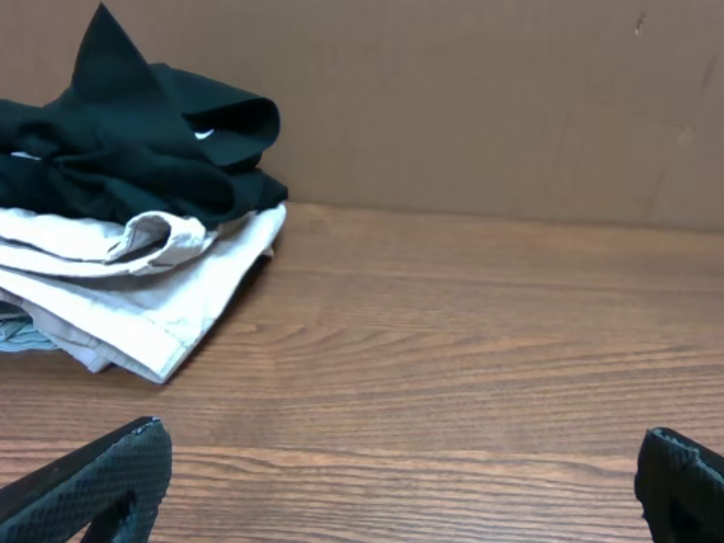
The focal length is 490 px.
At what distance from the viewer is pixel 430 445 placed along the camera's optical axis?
0.307 meters

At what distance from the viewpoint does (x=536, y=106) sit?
540mm

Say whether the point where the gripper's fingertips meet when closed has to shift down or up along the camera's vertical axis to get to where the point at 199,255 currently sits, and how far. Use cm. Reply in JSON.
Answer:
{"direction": "up", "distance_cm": 4.6}

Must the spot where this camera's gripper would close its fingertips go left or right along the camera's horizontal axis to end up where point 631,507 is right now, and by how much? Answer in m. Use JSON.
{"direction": "right", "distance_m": 0.148}

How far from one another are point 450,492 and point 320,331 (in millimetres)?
171

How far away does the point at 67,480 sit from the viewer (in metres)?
0.072

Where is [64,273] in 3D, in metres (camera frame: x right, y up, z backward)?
(-0.179, -0.001, -0.311)

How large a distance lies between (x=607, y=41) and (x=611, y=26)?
0.015 metres

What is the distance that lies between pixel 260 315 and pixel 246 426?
120mm

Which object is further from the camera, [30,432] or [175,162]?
[175,162]

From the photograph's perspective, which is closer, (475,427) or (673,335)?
(475,427)

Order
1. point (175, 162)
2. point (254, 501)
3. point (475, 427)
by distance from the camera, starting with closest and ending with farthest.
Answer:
point (254, 501) < point (475, 427) < point (175, 162)

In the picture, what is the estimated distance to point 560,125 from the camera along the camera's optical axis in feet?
1.808

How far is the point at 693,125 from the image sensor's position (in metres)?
0.544

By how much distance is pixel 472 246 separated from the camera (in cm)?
54.6

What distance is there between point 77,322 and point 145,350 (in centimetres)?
4.2

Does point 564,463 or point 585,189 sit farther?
point 585,189

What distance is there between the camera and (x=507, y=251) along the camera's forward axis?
0.543 metres

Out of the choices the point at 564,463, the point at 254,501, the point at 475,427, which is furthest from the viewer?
the point at 475,427

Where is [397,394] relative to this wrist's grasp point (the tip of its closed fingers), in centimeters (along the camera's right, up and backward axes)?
(1.8, -5.3, -25.0)

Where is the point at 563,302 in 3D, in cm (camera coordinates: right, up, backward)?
(19.4, -3.0, -45.6)

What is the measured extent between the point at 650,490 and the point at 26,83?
69.1cm

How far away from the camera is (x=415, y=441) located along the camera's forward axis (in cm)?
30.9

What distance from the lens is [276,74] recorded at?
21.35 inches

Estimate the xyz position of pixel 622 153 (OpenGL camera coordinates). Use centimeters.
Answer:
(31.6, 14.4, -56.7)

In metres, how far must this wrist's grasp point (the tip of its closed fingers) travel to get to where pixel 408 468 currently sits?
0.215

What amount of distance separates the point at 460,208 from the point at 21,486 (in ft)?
1.925
